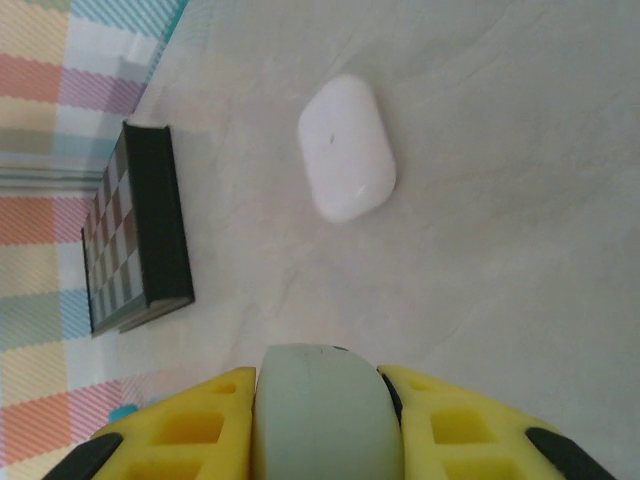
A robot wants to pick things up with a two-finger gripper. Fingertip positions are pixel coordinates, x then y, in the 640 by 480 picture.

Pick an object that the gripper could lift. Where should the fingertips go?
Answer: [[304, 175], [415, 71]]

